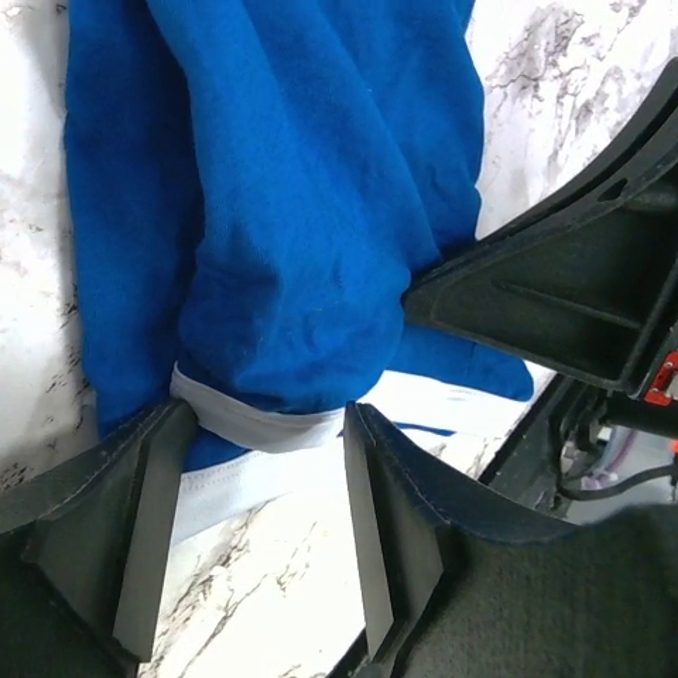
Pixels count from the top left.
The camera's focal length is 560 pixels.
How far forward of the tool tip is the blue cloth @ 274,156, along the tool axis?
Approximately 0.032 metres
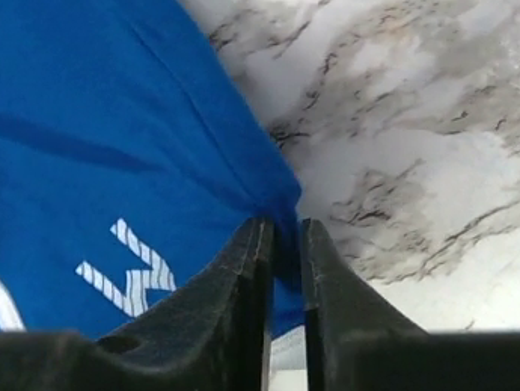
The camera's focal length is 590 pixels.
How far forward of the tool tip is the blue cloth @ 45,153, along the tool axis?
Approximately 0.045 metres
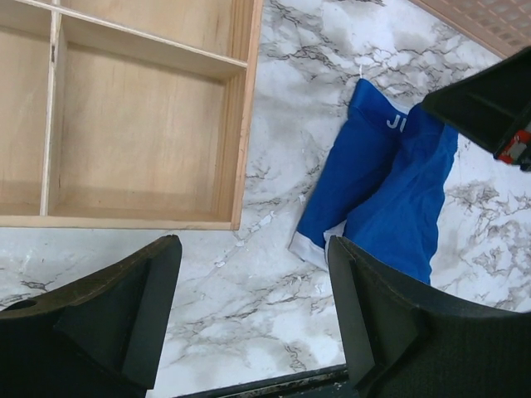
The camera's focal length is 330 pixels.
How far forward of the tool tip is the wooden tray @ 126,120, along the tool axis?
Approximately 0.107 metres
